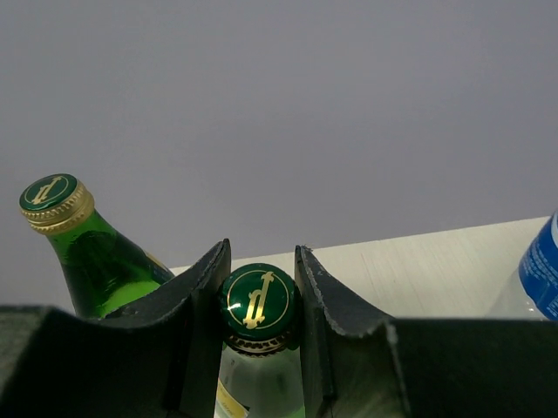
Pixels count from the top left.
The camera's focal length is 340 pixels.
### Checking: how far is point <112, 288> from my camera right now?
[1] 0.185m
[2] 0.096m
[1]

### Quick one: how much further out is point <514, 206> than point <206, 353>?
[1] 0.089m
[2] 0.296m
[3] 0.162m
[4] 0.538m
[2]

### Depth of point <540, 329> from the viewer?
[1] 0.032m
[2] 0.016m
[1]

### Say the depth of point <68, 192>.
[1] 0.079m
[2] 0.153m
[2]

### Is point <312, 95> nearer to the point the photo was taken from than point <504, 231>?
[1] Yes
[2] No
[1]

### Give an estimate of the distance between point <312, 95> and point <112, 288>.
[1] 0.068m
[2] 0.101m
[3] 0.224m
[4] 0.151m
[3]

